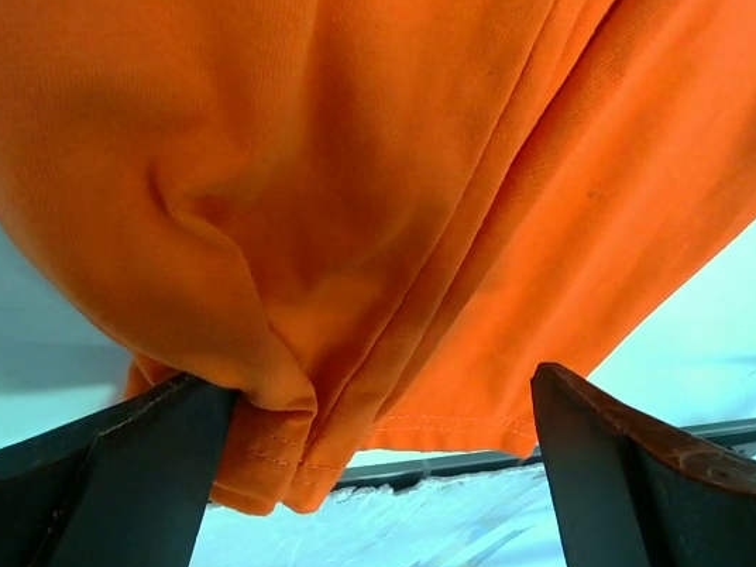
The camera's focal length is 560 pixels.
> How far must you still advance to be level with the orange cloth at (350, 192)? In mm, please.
The orange cloth at (350, 192): 13 millimetres.
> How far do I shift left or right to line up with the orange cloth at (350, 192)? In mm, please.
Should be 5 millimetres to the left.
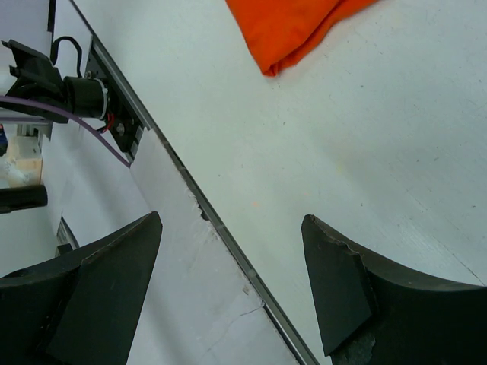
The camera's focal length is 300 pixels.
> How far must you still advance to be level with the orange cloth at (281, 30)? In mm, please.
The orange cloth at (281, 30): 160 millimetres.
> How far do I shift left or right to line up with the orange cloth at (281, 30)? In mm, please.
Should be 35 millimetres to the right.
